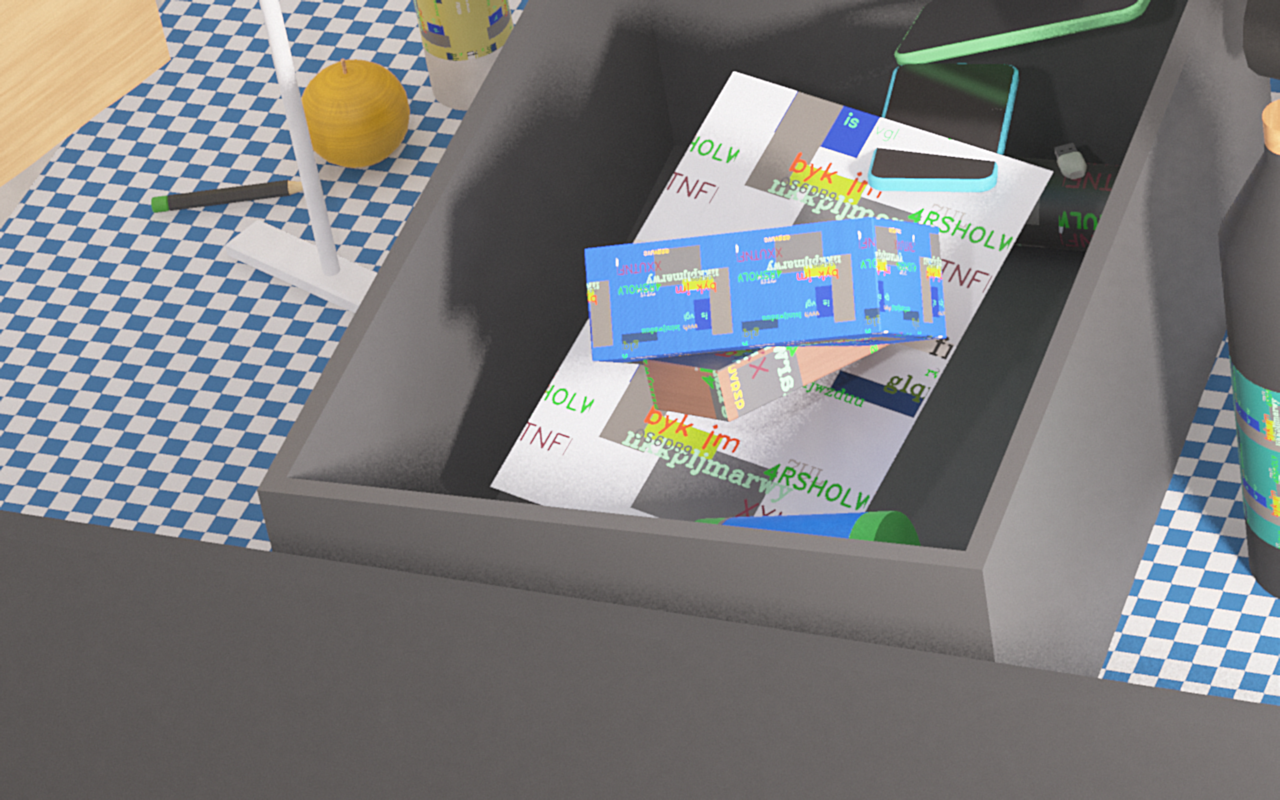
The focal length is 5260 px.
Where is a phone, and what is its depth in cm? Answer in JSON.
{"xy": [951, 115], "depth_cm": 303.8}
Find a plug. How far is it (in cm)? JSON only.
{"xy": [1070, 161], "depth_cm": 316.0}
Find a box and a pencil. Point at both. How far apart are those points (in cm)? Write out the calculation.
Box: pixel (767, 290), depth ≈ 280.5 cm
Pencil: pixel (225, 195), depth ≈ 335.2 cm
Difference in the image plane ≈ 34.0 cm
Depth difference = 335.2 − 280.5 = 54.7 cm
Total distance = √(difference in the image plane² + depth difference²) = √(34.0² + 54.7²) = 64.4 cm
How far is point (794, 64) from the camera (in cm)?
325.8
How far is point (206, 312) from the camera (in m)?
3.275
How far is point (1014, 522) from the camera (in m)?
2.705
